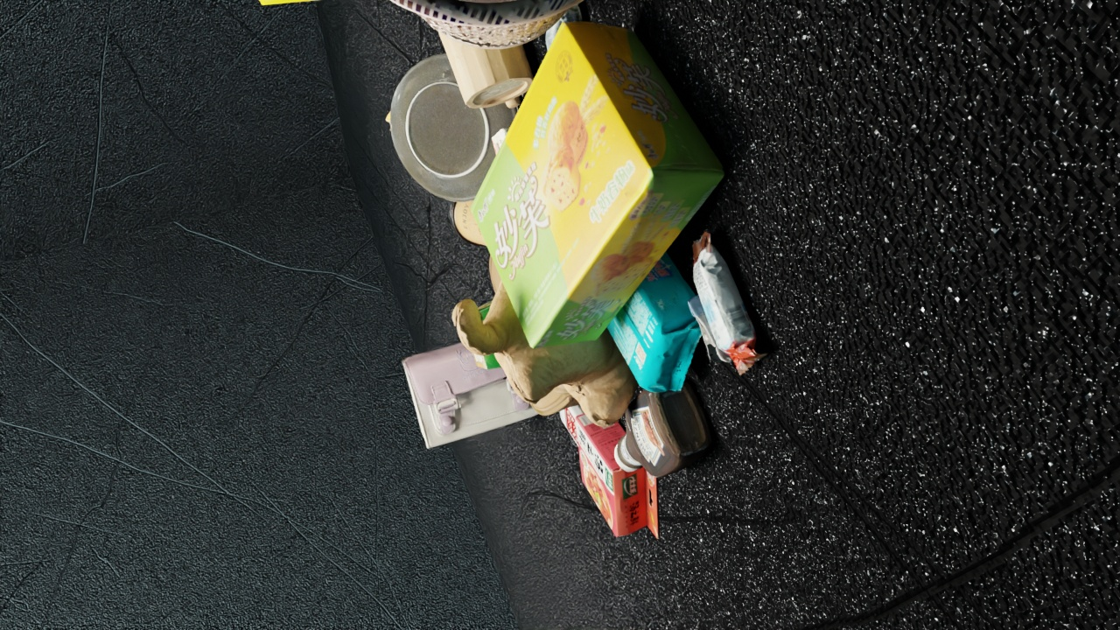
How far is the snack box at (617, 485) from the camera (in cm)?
94.1
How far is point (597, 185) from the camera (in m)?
0.600
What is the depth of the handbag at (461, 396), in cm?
125.8
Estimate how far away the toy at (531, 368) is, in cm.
73.8
